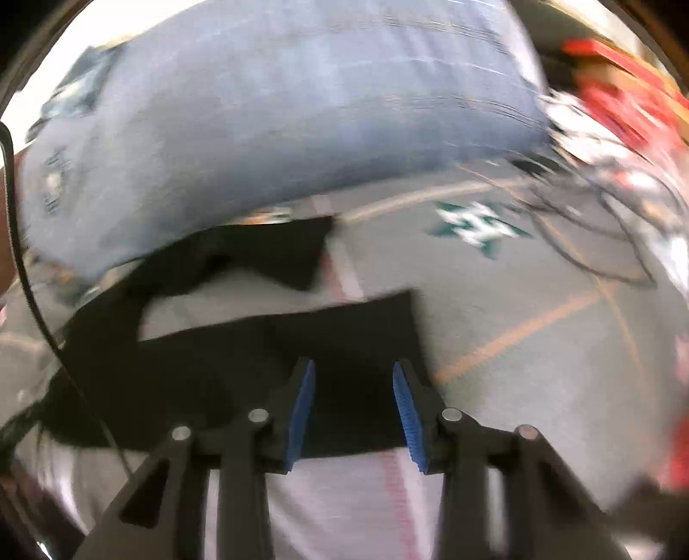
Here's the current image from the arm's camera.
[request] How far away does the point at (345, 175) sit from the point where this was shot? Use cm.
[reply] 39.9 cm
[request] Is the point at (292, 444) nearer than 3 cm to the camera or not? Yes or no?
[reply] no
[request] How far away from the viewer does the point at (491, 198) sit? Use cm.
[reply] 28.6 cm
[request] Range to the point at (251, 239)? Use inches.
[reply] 10.7 in
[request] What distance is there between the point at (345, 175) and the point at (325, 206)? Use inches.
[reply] 3.7 in
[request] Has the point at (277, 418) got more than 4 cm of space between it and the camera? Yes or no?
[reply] yes
